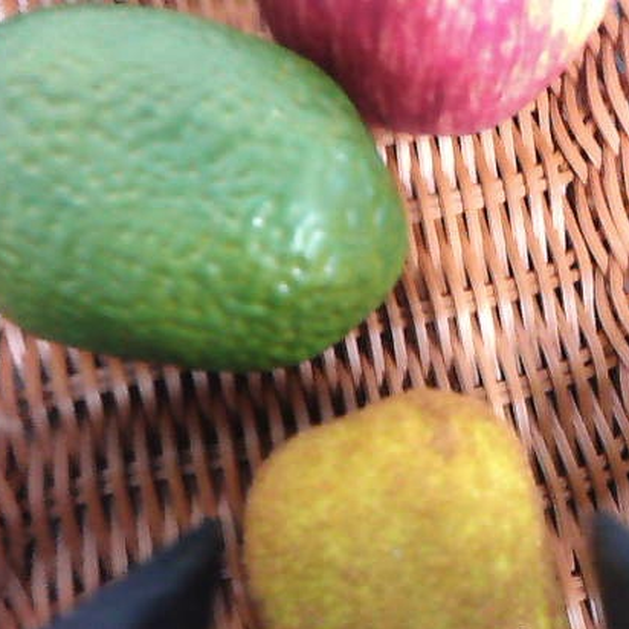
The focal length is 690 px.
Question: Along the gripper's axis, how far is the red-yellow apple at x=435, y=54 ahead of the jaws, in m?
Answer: 0.020 metres.

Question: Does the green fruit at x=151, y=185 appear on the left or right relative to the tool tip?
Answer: Left.

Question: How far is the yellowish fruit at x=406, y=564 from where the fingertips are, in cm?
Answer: 2.3 centimetres.

